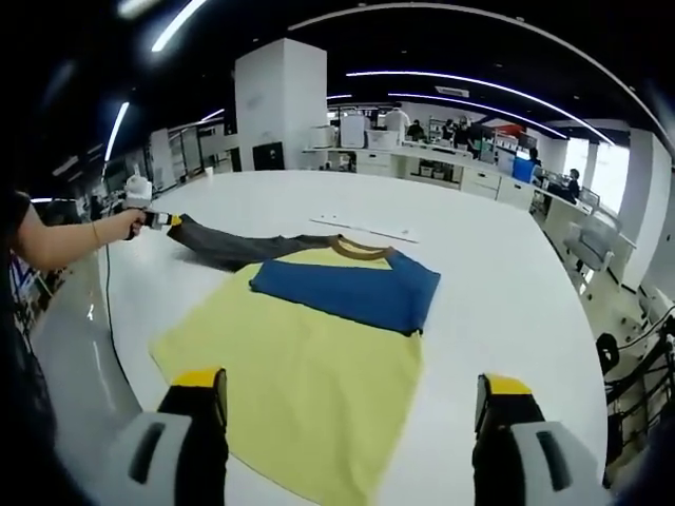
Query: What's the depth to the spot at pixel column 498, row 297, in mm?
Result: ~326 mm
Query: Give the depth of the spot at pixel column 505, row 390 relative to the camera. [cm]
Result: ~7.6 cm
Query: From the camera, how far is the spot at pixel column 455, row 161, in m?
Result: ~1.959 m
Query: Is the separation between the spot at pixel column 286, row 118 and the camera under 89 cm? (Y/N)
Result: N
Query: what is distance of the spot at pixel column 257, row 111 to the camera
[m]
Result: ~2.245 m
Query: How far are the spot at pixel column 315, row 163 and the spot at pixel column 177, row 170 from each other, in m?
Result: ~4.142 m
